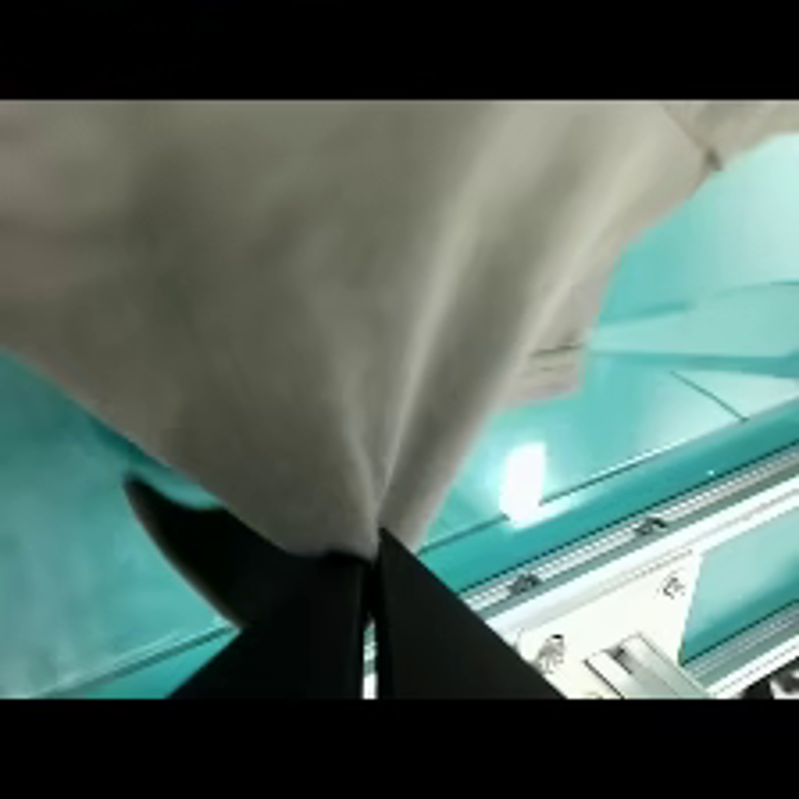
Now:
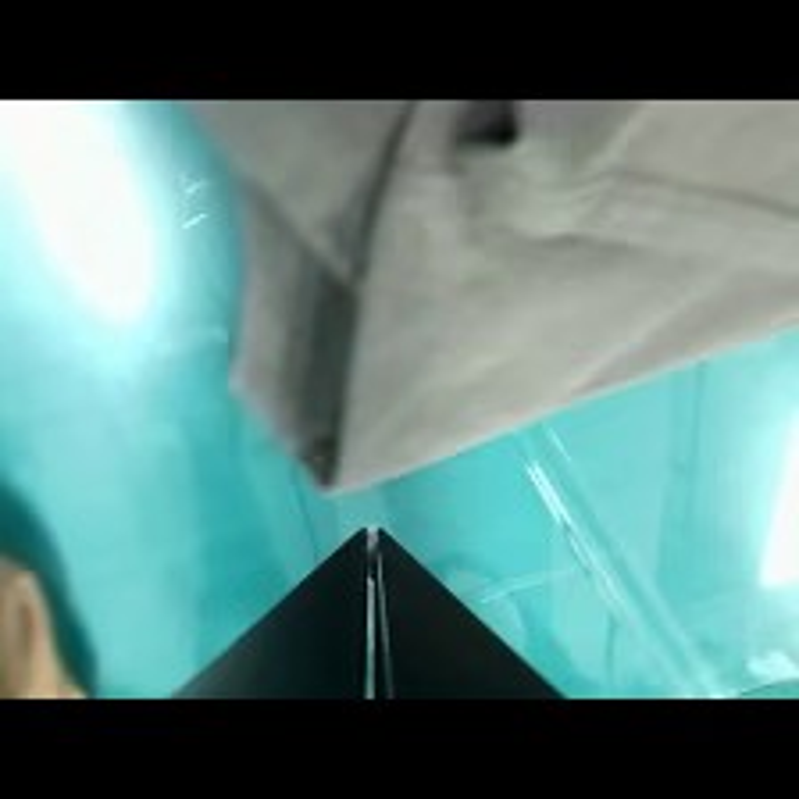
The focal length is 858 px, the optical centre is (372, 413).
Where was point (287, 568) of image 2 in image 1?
out of view
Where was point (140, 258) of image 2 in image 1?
out of view
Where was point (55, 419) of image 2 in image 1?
out of view
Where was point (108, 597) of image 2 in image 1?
out of view
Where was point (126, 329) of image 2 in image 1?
out of view
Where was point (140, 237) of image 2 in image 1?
out of view
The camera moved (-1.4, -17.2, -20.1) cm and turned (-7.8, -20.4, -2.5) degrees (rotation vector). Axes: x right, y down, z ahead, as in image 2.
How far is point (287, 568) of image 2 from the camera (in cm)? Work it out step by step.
Match in image 1: out of view, so can't triangulate
Depth ≈ 36.1 cm
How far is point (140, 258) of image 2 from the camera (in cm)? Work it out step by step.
Match in image 1: out of view, so can't triangulate
Depth ≈ 27.0 cm
